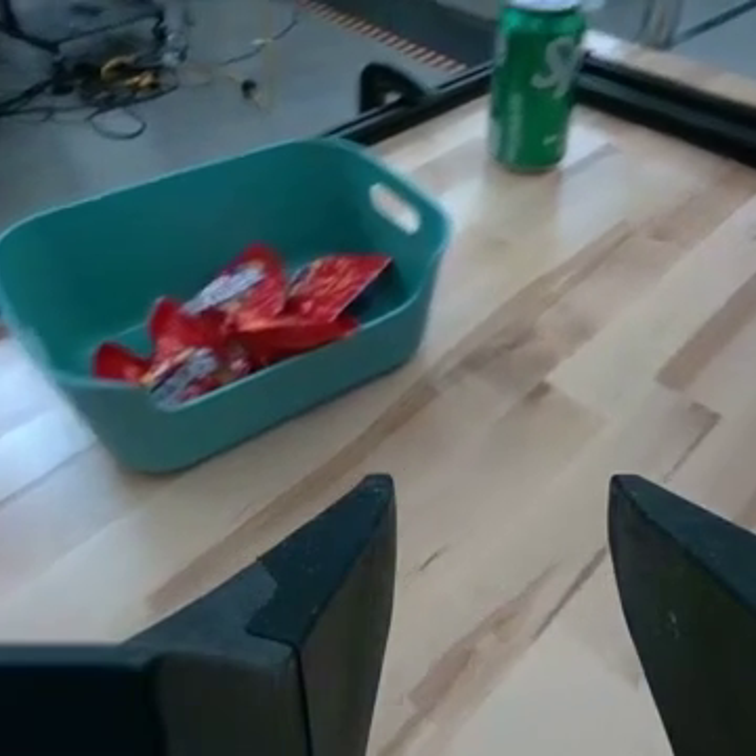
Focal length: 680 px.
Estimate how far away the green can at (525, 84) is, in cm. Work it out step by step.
Actual size ≈ 5.9 cm
Edge pixels: (493, 82), (572, 88)
Size in the image = √((572 − 493)² + (88 − 82)²) = 79 px
Depth = focal length × actual size / size in the image = 680 × 5.9 / 79 = 50.8 cm
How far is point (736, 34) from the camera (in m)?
3.120
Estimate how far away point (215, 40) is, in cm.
304.4
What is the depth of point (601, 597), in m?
0.289
